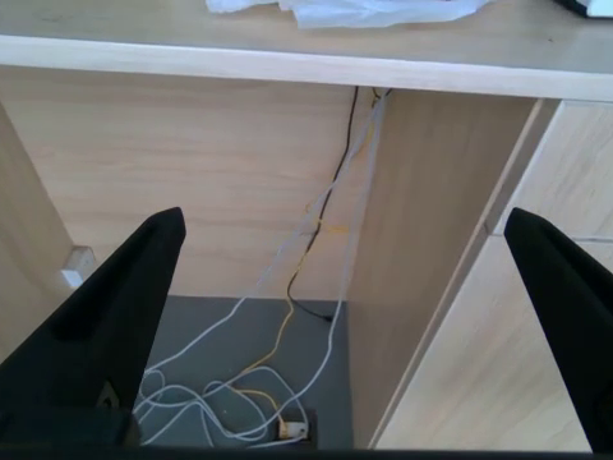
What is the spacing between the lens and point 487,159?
0.38 metres

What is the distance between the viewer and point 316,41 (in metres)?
0.27

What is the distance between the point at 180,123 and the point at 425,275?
575 mm

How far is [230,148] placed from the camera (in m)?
0.89

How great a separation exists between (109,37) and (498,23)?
258 mm

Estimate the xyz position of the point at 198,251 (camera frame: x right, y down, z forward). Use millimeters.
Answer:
(-284, 60, 1133)

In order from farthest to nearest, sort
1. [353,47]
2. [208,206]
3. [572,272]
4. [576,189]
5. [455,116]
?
[208,206]
[455,116]
[576,189]
[353,47]
[572,272]

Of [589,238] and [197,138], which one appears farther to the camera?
[197,138]

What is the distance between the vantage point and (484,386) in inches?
24.25

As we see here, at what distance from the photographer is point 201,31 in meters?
0.28

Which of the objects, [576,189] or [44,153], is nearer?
[576,189]

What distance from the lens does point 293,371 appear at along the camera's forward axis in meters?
1.12

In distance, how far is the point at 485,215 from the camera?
0.39 m

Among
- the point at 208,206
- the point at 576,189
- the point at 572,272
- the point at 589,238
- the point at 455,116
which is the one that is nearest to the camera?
the point at 572,272

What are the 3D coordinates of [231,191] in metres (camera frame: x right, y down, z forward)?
(-0.168, -0.085, 0.973)

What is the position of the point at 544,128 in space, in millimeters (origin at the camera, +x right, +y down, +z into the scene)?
(171, -72, 300)

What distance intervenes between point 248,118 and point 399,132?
30.8cm

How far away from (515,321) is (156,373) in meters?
0.93

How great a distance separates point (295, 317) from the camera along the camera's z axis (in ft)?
3.98

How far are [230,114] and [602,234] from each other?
654 mm

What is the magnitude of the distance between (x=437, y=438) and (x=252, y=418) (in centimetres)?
48.3

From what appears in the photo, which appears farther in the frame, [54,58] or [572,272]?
[54,58]

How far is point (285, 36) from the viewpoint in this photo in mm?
273
